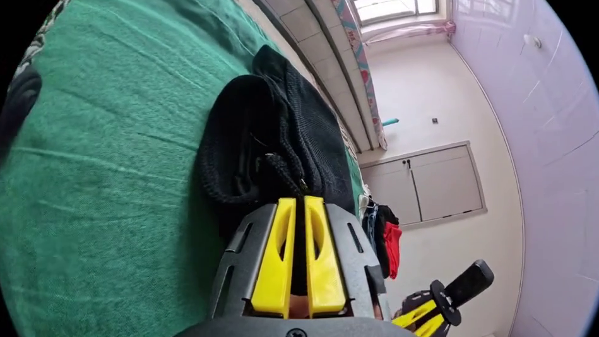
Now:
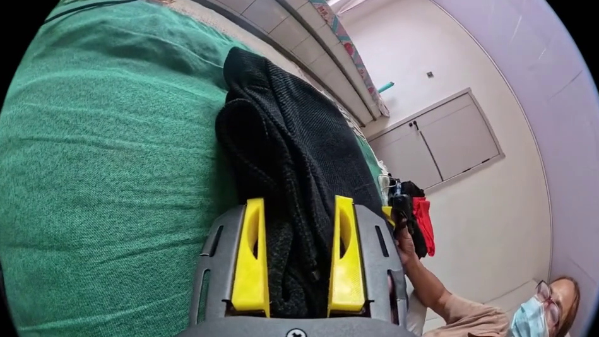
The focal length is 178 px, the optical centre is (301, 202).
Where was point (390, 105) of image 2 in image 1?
[390, 139]
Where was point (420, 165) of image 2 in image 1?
[403, 201]
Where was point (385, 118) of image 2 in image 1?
[382, 151]
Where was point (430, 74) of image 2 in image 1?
[435, 120]
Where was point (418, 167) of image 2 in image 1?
[401, 203]
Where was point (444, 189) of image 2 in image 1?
[421, 229]
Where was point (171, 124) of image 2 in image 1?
[212, 79]
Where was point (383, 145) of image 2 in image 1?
[373, 174]
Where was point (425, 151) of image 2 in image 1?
[411, 189]
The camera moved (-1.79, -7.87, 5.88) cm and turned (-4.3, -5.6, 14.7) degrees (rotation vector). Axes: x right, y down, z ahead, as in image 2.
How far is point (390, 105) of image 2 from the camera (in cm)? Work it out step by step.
Same point in image 1: (390, 139)
Lens distortion: too large to triangulate
Depth ≈ 235.6 cm
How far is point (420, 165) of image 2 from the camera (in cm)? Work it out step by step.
Same point in image 1: (403, 201)
Lens distortion: too large to triangulate
Depth ≈ 226.3 cm
